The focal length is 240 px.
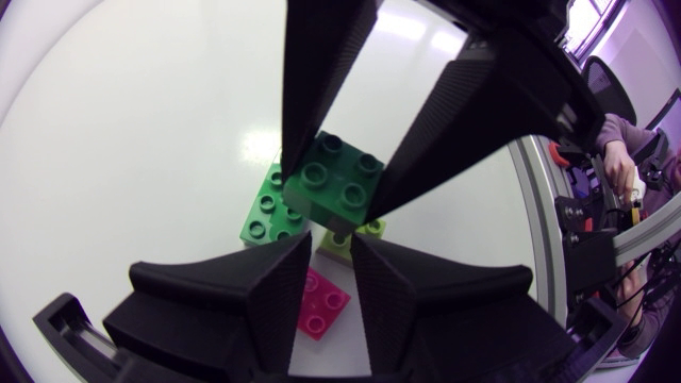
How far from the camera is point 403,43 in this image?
0.290 meters

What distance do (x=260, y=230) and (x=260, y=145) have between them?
6.8 centimetres

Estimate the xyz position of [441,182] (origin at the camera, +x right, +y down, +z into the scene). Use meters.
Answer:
(0.034, 0.003, 0.068)

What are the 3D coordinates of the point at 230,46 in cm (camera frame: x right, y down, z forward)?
(-10.7, -13.7, 22.1)

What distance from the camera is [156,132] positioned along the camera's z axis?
158 mm

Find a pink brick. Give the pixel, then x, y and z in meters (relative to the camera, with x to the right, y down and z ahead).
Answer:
(318, 303), at (-0.005, 0.068, 0.114)

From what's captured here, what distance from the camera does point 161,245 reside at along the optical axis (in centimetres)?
12.3

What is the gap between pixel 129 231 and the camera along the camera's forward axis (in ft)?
0.394

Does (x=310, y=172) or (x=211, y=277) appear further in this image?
(x=310, y=172)

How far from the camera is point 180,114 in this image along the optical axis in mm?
170

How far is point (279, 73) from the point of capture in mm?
211

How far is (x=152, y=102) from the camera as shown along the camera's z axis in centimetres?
17.1

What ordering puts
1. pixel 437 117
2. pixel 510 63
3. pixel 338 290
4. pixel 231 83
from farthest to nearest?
pixel 231 83
pixel 338 290
pixel 437 117
pixel 510 63

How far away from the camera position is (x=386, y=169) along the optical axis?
0.303ft

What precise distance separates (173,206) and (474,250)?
0.227 metres

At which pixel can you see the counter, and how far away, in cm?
[127,127], 15.4 cm

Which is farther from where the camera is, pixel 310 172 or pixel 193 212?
pixel 193 212

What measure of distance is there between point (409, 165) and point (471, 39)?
52 mm

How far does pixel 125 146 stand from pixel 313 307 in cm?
18.8
